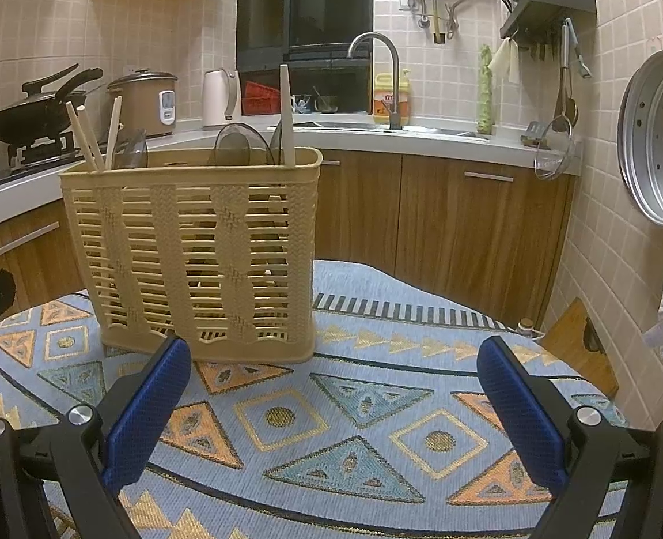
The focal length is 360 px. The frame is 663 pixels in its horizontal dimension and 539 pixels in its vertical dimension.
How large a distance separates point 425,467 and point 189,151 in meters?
0.275

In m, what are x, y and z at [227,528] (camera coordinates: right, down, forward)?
(-0.053, 0.133, 0.140)

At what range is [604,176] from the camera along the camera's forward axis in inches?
24.74

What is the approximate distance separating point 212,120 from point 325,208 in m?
0.585

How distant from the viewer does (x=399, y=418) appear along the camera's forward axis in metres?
0.215

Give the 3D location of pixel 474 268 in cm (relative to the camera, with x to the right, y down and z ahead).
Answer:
(43.5, 0.2, 101.7)

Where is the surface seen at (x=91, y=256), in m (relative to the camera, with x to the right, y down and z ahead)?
(-0.176, -0.006, 0.218)

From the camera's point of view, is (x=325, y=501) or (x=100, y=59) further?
(x=100, y=59)

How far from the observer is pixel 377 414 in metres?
0.218

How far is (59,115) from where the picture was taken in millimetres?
604

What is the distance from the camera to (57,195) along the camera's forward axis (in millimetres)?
487

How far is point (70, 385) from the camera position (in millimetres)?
206

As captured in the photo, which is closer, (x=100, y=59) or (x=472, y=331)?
(x=472, y=331)

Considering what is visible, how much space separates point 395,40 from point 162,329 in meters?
1.507

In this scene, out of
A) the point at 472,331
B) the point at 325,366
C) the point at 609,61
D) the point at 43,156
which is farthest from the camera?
the point at 43,156

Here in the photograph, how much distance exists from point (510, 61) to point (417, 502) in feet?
3.630

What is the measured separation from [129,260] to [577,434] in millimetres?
253

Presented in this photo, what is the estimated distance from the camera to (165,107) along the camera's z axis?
1052mm

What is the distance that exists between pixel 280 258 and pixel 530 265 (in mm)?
973

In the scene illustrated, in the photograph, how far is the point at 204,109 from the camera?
1204 millimetres

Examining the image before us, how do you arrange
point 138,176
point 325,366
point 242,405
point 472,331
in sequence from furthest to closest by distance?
point 472,331
point 325,366
point 242,405
point 138,176

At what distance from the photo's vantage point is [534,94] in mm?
1057

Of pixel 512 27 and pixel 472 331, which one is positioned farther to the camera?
pixel 512 27
